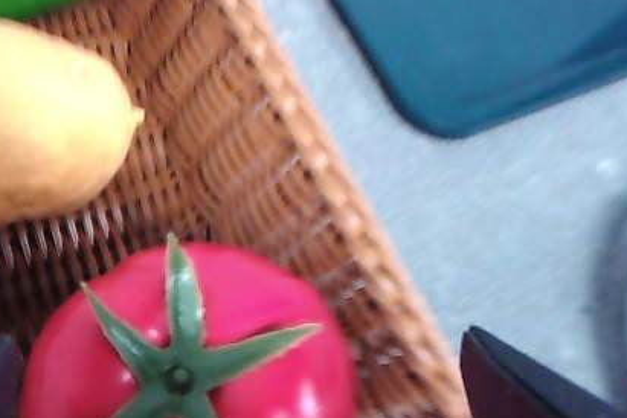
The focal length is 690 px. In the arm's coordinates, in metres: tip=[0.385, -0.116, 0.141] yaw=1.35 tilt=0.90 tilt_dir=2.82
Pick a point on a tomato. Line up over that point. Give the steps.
Tomato: pixel (188, 397)
Going straight down, the gripper lands at: (228, 396)
Gap right in the picture: about -0.009 m
Gap up in the picture: about -0.001 m
Picture right, in the arm's axes = (cos(yaw), sin(yaw)) = (cos(1.35), sin(1.35)) = (0.219, 0.976)
Picture up, in the arm's axes = (-sin(yaw), cos(yaw)) = (-0.976, 0.219)
Move = gap right * picture right + gap up * picture up = -0.009 * (0.219, 0.976) + (-0.001) * (-0.976, 0.219) = (-0.001, -0.009) m
Target = tip + move = (0.385, -0.116) + (-0.001, -0.009) = (0.384, -0.125) m
Distance to move = sqrt((-0.001)^2 + (-0.009)^2) = 0.009 m
Lined up before the move (within 0.02 m)? 0.009 < 0.02, so yes
